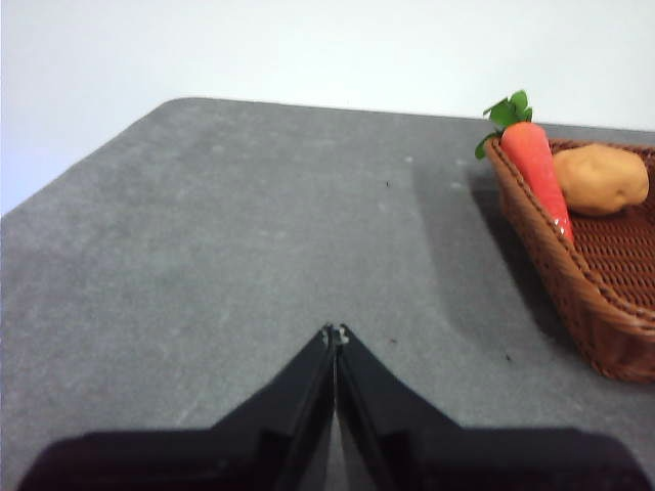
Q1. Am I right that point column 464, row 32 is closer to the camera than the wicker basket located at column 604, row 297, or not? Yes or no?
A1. No.

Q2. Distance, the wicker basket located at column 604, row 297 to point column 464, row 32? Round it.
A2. About 54 centimeters, straight-line.

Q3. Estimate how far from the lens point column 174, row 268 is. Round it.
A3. Point column 174, row 268 sits about 35 centimeters away.

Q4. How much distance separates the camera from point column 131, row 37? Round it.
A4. Roughly 69 centimeters.

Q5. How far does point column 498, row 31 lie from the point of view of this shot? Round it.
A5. Its depth is about 67 centimeters.

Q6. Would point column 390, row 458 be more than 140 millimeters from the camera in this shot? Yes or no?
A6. No.

